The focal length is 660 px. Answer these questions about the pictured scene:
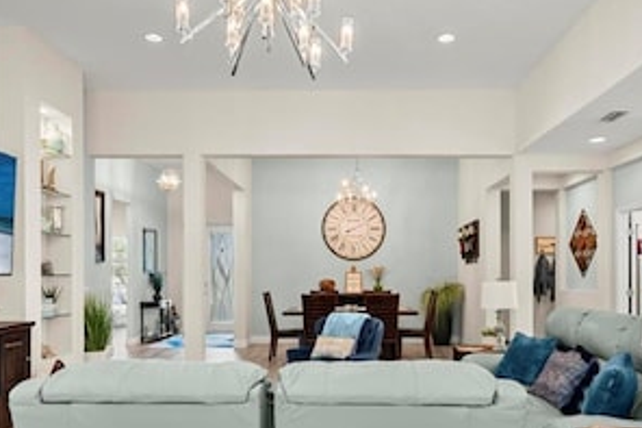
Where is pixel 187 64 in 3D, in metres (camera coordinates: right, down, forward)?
(-1.19, -1.32, 6.18)

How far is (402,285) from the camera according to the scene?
35.7 ft

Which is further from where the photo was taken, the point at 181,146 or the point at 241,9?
the point at 181,146

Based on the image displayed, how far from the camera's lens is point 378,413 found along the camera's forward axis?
1660 millimetres

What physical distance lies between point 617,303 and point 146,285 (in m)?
7.84

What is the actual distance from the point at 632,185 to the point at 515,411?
6087mm

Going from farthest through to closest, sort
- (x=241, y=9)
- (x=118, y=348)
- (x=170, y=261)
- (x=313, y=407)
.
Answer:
(x=170, y=261) → (x=118, y=348) → (x=241, y=9) → (x=313, y=407)

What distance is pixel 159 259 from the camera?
12.6 metres

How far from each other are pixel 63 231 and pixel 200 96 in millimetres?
1972

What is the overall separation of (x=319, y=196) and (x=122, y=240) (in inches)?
131

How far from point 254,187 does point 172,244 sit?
2800mm

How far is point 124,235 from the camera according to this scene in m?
11.1

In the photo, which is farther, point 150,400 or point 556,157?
point 556,157

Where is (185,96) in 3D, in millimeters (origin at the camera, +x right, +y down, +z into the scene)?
(-1388, -1181, 7053)

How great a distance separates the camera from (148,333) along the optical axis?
1145 cm

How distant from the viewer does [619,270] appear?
7329 mm

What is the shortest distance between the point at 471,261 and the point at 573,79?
17.3ft

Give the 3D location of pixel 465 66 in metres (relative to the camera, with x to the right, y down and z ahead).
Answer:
(1.34, -1.33, 6.15)

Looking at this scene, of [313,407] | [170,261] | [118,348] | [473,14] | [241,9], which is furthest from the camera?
[170,261]

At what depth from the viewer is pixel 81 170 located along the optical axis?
21.1 ft

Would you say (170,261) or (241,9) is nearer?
(241,9)

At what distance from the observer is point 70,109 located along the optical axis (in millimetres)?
6321

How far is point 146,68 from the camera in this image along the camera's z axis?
6363 millimetres
